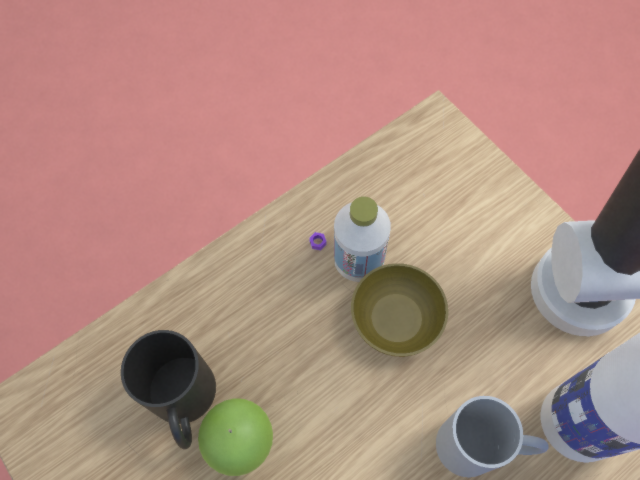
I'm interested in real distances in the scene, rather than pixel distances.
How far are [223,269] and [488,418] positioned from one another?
0.360m

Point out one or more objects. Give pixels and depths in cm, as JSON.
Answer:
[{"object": "mug", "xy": [166, 378], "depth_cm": 75.5}]

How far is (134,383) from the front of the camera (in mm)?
687

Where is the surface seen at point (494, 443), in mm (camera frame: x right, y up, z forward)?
(193, -225, 717)

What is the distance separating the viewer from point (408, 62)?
1.883 meters

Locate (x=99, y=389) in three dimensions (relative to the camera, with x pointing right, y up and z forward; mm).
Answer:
(-257, -174, 755)

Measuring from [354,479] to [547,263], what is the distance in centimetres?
33.7

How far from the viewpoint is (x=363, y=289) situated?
30.46 inches

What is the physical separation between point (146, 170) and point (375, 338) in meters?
1.160

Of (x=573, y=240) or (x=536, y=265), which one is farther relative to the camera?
(x=536, y=265)

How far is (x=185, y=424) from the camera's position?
70.8 cm

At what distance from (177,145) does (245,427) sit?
1.243 m

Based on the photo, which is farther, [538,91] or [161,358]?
[538,91]

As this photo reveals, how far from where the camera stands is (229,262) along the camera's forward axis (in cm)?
81.8

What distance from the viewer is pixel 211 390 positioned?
2.384 feet

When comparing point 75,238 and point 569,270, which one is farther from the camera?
point 75,238

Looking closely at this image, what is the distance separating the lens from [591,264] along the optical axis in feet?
2.165

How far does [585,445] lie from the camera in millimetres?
648
